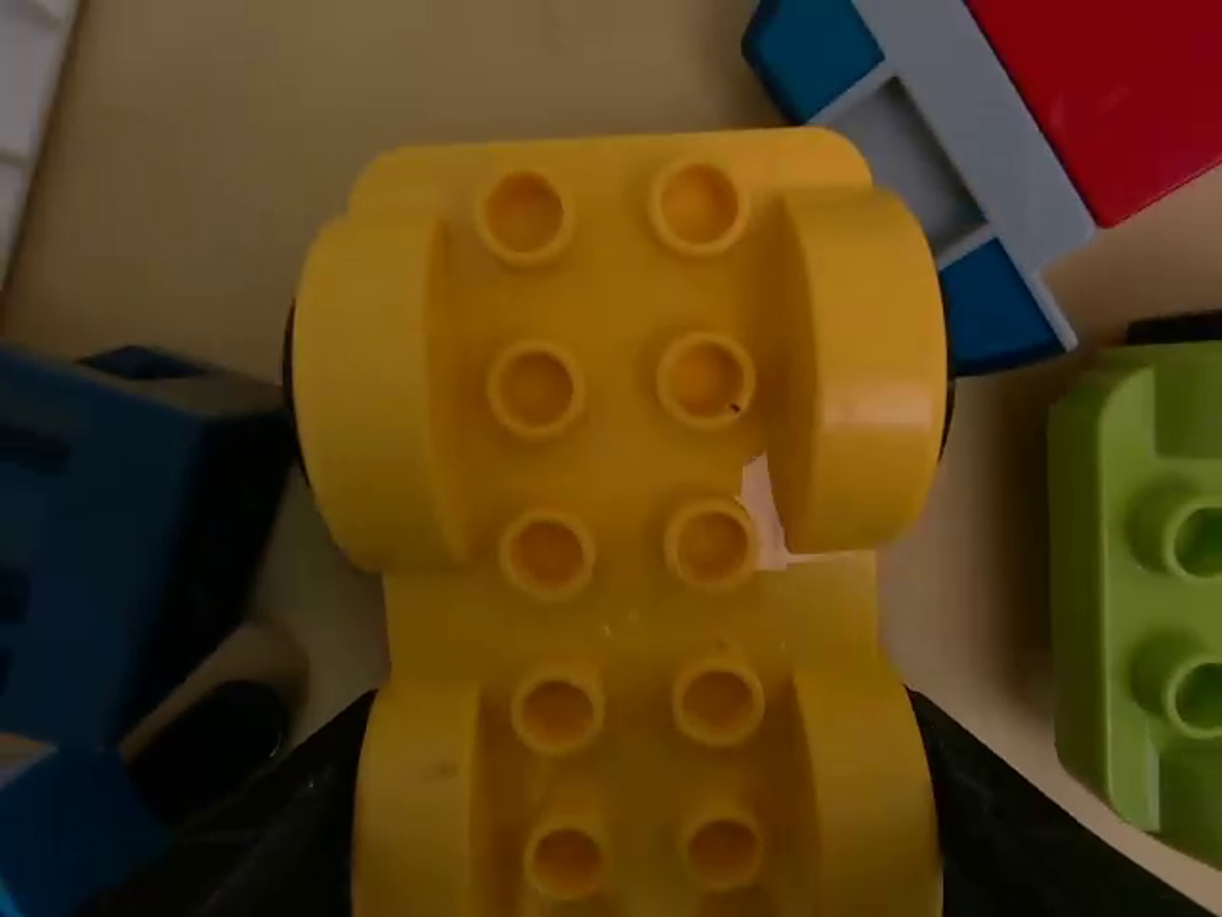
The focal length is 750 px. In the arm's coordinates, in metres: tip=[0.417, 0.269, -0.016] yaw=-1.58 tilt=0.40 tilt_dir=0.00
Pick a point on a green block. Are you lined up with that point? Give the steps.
Green block: at (1146, 595)
Spot straight below the gripper: (631, 736)
Gap right in the picture ~ 0.054 m
Gap up in the picture ~ 0.021 m
Picture right, in the arm's axes = (cos(yaw), sin(yaw)) = (cos(-1.58), sin(-1.58)) = (-0.009, -1.000)
Picture up, in the arm's axes = (-sin(yaw), cos(yaw)) = (1.000, -0.009)
Move = gap right * picture right + gap up * picture up = 0.054 * (-0.009, -1.000) + 0.021 * (1.000, -0.009) = (0.021, -0.054) m
Target = tip + move = (0.417, 0.269) + (0.021, -0.054) = (0.438, 0.215) m
Length of the move = sqrt(0.021**2 + (-0.054)**2) = 0.058 m
Lined up (within 0.02 m)? 0.058 >= 0.02, so no
